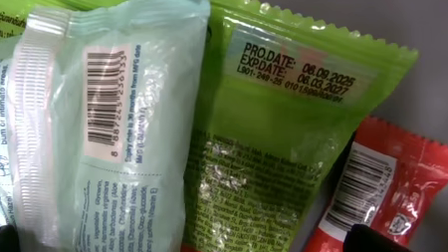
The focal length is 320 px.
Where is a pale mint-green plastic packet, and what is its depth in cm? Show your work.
Pixel: (106, 72)
Edge pixels: (10, 142), (186, 153)
Size in the image = √((186 - 10)² + (153 - 142)²) = 176 px
Real size ≈ 4.4 cm
Distance = focal length · real size / size in the image = 320 · 4.4 / 176 = 8.0 cm
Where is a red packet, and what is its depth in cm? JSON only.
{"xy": [399, 168], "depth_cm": 10.4}
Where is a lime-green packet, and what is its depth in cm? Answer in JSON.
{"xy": [300, 74], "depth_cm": 8.3}
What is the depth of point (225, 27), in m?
0.081
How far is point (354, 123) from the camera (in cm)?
9.0
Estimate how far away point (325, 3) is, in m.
0.104
